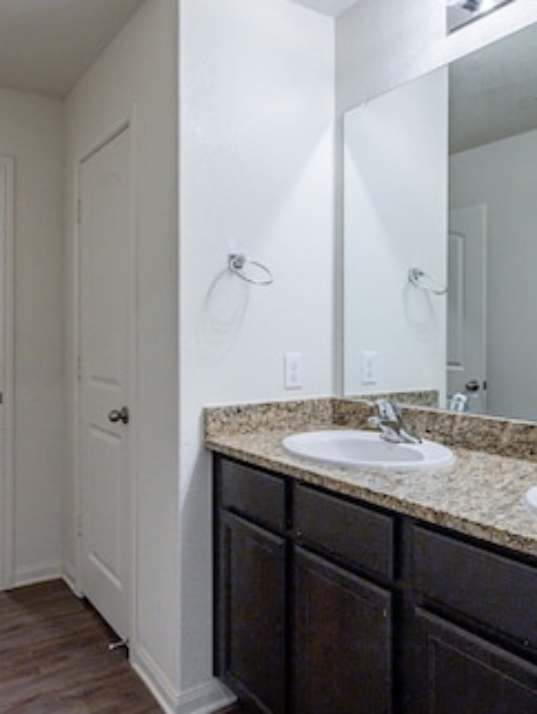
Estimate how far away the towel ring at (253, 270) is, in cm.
195.9
